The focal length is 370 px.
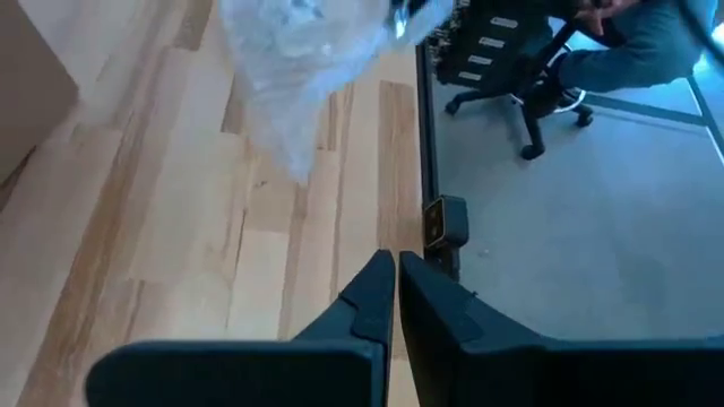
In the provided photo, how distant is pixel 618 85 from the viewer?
1.083 m

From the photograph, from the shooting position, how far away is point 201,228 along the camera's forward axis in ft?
1.139

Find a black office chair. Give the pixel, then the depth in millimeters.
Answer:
[505,62], 697 millimeters

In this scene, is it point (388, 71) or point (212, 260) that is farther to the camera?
point (388, 71)

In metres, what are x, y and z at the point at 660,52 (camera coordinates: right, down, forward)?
(0.743, -0.388, 0.913)

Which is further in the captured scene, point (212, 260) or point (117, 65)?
point (117, 65)

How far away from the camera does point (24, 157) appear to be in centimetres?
33.7

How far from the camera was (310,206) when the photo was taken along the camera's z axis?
382 millimetres

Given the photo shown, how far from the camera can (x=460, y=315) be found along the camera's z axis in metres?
0.067

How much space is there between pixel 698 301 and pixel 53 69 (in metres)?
1.942

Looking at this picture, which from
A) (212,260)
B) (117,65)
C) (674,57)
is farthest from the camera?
(674,57)

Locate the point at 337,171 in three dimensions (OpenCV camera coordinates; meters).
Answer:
(-0.030, -0.039, 0.406)

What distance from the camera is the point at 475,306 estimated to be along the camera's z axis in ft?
0.231

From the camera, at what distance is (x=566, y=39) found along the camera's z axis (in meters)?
1.276

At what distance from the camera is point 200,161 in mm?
375

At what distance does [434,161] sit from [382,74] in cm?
14.0

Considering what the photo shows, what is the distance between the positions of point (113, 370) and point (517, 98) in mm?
1627

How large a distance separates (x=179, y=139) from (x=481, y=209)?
45.94 inches
